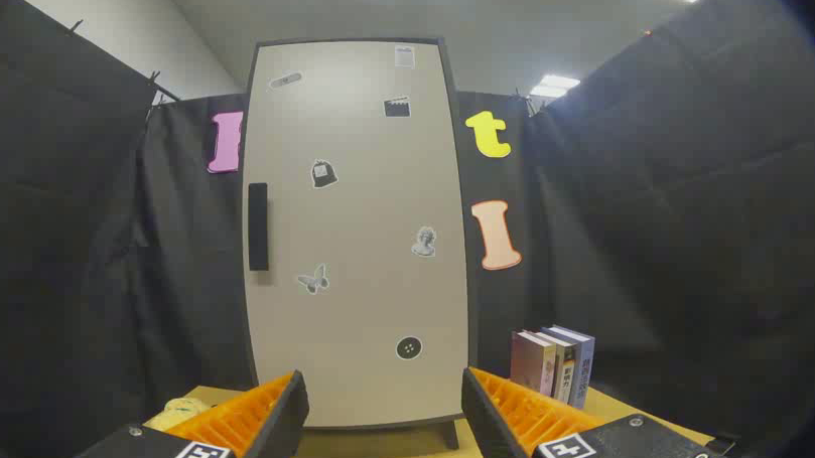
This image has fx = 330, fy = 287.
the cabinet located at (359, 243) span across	0.338 m
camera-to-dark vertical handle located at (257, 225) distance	0.471 m
